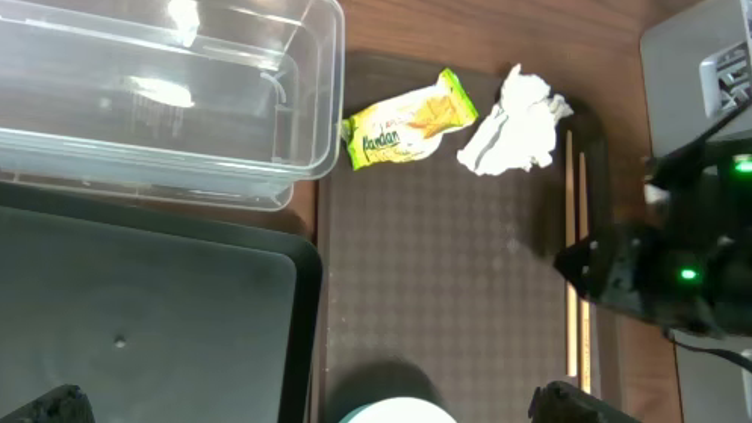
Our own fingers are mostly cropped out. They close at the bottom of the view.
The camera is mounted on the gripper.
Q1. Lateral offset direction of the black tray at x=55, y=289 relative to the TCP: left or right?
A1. Left, I think.

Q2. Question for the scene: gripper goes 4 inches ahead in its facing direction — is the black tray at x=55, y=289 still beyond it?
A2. Yep.

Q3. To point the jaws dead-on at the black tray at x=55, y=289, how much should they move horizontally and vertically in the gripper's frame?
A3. Move the gripper 7.1 inches left and 4.5 inches down.

